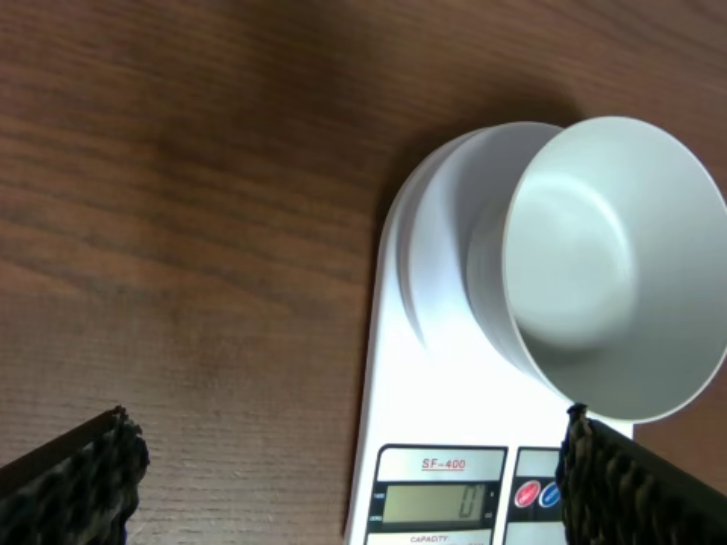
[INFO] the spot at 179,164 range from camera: 22 cm
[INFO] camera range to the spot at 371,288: 24 cm
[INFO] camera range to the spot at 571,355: 23 cm
